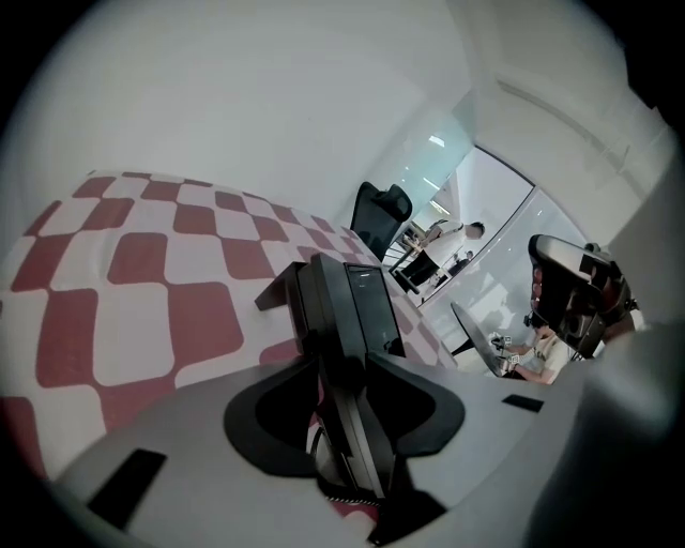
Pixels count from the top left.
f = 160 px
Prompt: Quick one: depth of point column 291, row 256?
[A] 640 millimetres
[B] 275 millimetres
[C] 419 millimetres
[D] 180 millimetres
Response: B

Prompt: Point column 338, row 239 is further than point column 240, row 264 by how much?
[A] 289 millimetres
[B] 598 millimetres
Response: A

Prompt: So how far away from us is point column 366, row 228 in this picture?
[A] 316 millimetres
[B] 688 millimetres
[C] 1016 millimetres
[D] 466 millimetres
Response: C

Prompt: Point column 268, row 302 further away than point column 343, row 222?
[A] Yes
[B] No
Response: B

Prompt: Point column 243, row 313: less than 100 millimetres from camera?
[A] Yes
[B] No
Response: B

